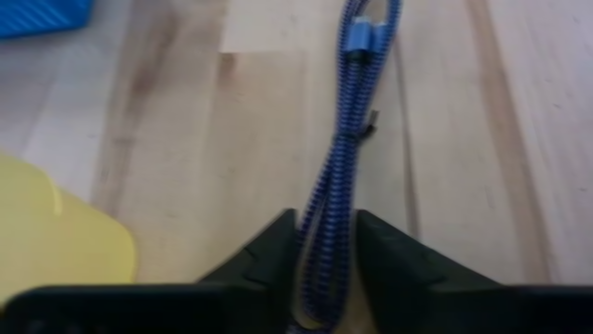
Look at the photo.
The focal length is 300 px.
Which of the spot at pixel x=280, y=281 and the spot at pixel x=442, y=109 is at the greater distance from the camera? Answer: the spot at pixel x=442, y=109
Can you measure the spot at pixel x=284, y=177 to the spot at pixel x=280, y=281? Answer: ~2.3 in
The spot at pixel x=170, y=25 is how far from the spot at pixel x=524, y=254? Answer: ~7.2 in
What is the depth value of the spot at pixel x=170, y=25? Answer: ~6.0 in
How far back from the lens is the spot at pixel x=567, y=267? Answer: ~4.0 in
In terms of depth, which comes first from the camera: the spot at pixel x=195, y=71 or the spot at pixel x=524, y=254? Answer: the spot at pixel x=524, y=254
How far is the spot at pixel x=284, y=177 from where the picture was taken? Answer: ~4.7 in
